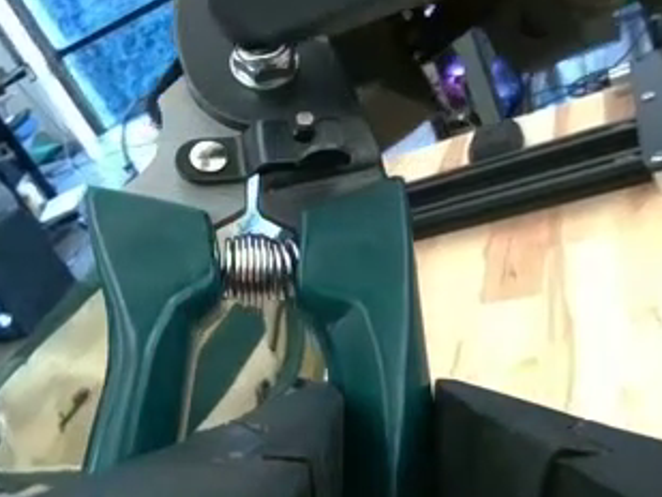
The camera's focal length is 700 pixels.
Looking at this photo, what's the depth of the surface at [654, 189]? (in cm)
48.4 cm
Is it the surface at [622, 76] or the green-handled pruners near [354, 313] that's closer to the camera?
The green-handled pruners near [354, 313]
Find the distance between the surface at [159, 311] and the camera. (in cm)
10.5 cm
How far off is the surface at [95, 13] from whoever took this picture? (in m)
4.781 m
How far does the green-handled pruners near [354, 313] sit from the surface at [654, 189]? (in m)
0.441 m
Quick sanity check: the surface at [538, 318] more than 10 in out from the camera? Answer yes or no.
Yes
